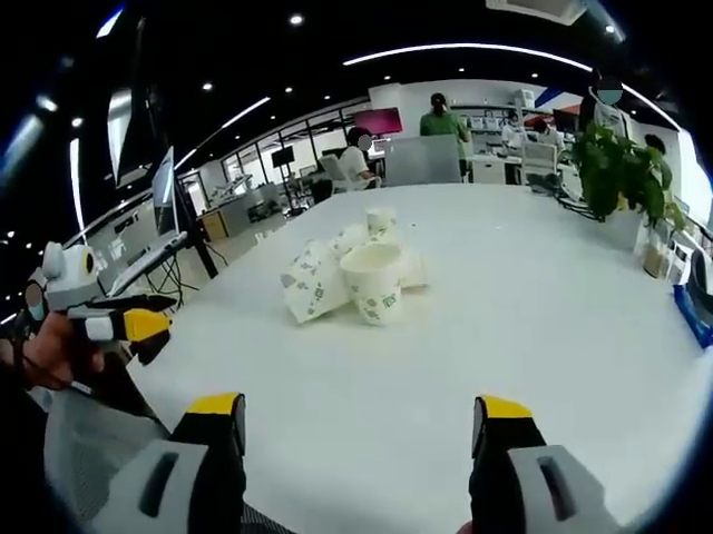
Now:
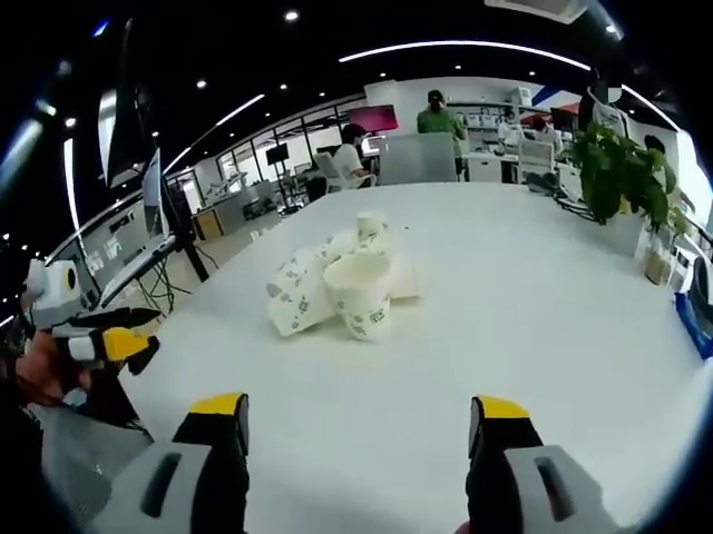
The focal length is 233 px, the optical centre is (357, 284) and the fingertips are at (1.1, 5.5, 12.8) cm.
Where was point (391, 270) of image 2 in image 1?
[402, 258]
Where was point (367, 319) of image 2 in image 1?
[380, 303]
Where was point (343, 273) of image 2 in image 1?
[358, 259]
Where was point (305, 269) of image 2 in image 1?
[319, 261]
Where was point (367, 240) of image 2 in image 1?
[377, 234]
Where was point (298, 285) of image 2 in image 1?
[313, 274]
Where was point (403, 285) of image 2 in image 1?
[413, 275]
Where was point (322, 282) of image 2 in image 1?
[337, 269]
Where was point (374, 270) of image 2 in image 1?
[388, 256]
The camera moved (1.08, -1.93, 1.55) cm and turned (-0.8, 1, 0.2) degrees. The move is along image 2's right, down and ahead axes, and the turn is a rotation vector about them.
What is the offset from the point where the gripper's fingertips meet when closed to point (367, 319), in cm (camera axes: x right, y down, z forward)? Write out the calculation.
Match in image 1: (380, 303)
Lens distortion: small
Corrected for the turn = (380, 303) rotated by (0.8, -1, -0.2) degrees = (376, 300)
Parallax in y = 300 - 319 = -19 px
Pixels from centre = 300 - 284 = 16 px
Depth = (focal length * move down - pixels from centre * move ahead) / parallax = (233 * (-1.93) - 16 * 1.55) / (-19) = (-449.69 - 24.8) / (-19) = -474.49 / (-19) = 25.0 cm
Right of the camera = (x - centre x) * depth / focal length = (367 - 357) * 25.0 / 233 = 1.1 cm
Down from the camera = (y - centre y) * depth / focal length = (319 - 284) * 25.0 / 233 = 3.8 cm
Offset = (right, down, depth) - fingertips = (1.1, 3.8, 25.0) - (1.1, 5.5, 12.8) = (0.0, -1.7, 12.2) cm
Between the fingers? no
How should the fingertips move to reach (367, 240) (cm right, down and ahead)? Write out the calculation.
Match in image 1: (377, 234)
Lens distortion: small
Corrected for the turn = (377, 234) rotated by (0.8, -1, -0.2) degrees = (373, 231)
Parallax in y = 231 - 240 = -9 px, too small to triangulate
Depth: about 35.8 cm
Right of the camera = (x - centre x) * depth / focal length = (367 - 357) * 35.8 / 233 = 1.5 cm
Down from the camera = (y - centre y) * depth / focal length = (240 - 284) * 35.8 / 233 = -6.8 cm
Offset = (right, down, depth) - fingertips = (1.5, -6.8, 35.8) - (1.1, 5.5, 12.8) = (0.4, -12.3, 23.0) cm
Between the fingers? no
